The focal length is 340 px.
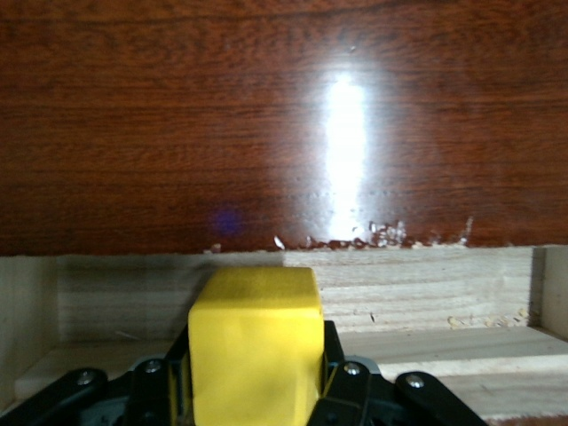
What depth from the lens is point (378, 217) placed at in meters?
0.122

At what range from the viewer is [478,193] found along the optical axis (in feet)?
0.418

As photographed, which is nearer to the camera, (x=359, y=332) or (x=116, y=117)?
(x=116, y=117)

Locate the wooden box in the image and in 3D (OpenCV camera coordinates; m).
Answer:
(284, 124), at (-0.001, -0.031, 0.117)

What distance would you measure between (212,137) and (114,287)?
130mm

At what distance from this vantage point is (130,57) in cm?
11.0

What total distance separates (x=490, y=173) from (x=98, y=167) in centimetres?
13.8

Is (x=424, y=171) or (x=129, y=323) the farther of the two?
(x=129, y=323)

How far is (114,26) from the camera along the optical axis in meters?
0.109

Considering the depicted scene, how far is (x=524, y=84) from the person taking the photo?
129 millimetres

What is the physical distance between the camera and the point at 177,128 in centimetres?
11.2

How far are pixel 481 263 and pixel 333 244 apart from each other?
0.516ft

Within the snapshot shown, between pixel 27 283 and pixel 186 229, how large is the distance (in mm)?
109

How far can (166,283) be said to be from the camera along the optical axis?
20.0 cm

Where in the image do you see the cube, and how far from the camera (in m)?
(256,347), 0.127 m

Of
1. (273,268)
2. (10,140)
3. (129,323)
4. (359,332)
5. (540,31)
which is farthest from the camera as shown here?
(359,332)

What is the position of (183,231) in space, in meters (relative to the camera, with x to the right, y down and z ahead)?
(-0.034, 0.006, 0.113)

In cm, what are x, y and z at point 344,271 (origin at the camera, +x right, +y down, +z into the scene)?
(3.7, 3.5, 21.5)

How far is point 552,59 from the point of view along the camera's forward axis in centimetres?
13.0
